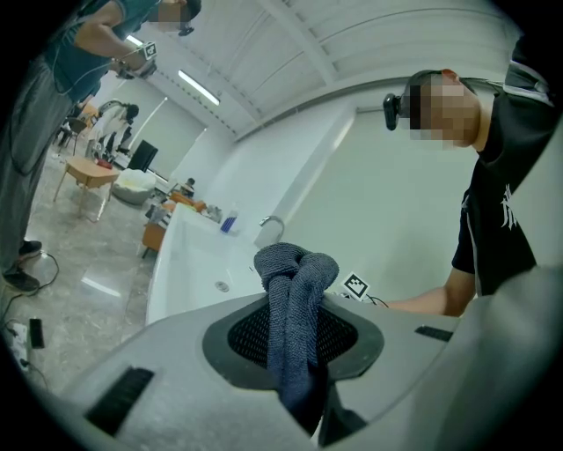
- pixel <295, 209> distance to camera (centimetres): 100.5
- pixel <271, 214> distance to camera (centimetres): 90.5
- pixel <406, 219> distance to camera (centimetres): 53.4
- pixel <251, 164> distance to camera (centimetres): 174.7
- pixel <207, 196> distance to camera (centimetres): 275.8
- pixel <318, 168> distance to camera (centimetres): 103.2
